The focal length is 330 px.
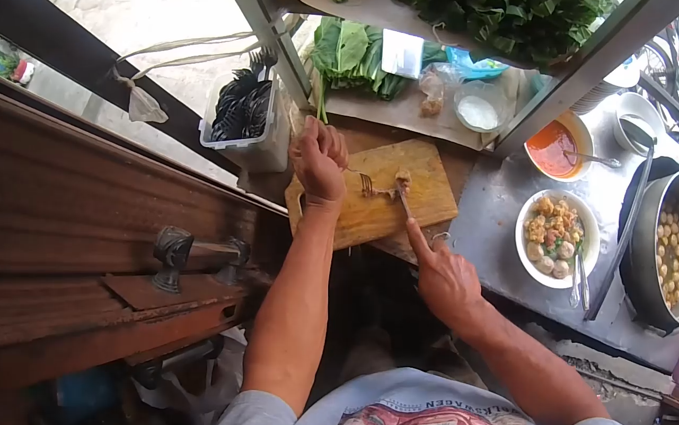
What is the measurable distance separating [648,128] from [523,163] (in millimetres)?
301

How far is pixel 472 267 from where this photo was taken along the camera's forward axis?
43.4cm

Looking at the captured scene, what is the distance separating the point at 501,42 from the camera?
0.858 feet

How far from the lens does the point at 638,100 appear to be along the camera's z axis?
0.48m

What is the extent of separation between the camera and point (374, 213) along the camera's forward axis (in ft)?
1.78

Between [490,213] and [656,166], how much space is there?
0.39 m

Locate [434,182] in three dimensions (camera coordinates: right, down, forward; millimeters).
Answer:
(160, -53, 540)

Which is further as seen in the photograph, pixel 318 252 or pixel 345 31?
pixel 345 31

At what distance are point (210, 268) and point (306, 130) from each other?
0.718ft

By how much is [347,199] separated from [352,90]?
199 mm

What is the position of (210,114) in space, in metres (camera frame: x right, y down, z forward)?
(-0.192, -0.145, 0.440)

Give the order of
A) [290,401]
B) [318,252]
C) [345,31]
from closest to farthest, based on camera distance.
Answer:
[290,401], [318,252], [345,31]

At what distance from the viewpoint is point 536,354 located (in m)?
0.32

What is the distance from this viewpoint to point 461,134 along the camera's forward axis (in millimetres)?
536

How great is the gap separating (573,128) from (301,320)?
566 millimetres

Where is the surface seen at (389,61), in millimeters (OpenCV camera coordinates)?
(78, -262, 516)

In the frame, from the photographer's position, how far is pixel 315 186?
1.282 ft

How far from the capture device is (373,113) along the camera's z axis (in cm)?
55.8

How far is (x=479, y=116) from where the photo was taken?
0.51 meters

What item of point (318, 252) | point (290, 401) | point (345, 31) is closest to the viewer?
point (290, 401)

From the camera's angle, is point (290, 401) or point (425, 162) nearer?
point (290, 401)

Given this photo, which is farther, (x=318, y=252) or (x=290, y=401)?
(x=318, y=252)

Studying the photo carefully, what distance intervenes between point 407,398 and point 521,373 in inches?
6.21
